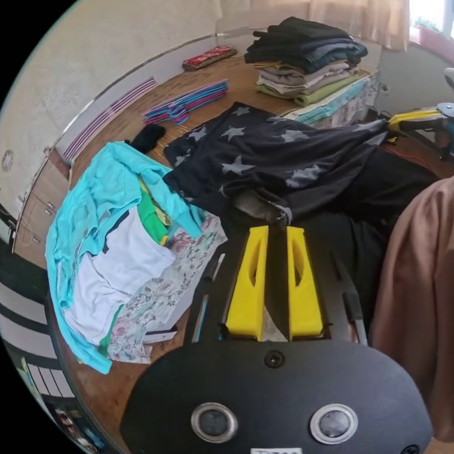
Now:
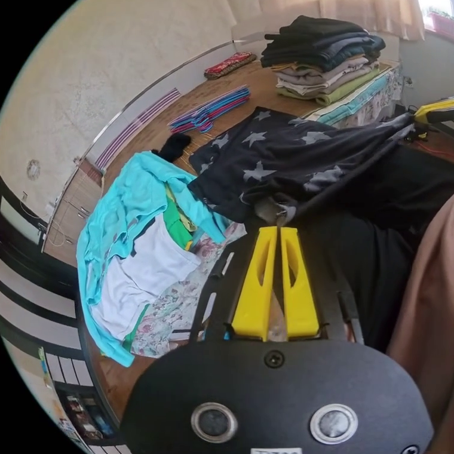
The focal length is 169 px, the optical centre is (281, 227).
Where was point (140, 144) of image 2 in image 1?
[111, 134]
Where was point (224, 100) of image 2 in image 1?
[202, 93]
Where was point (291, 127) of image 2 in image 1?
[270, 124]
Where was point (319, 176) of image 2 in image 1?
[300, 173]
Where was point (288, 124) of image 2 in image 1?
[267, 121]
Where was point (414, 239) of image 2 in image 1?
[386, 230]
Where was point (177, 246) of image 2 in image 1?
[152, 241]
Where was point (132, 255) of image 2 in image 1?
[104, 251]
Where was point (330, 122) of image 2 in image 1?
[307, 122]
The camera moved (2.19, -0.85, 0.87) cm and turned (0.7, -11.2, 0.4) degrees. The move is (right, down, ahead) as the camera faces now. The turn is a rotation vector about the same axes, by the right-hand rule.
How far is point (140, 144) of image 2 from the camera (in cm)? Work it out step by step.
In image 1: (111, 134)
Lens distortion: too large to triangulate
Depth by eye ≈ 99.5 cm
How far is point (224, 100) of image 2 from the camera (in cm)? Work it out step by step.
In image 1: (202, 93)
Lens distortion: too large to triangulate
Depth by eye ≈ 62.6 cm
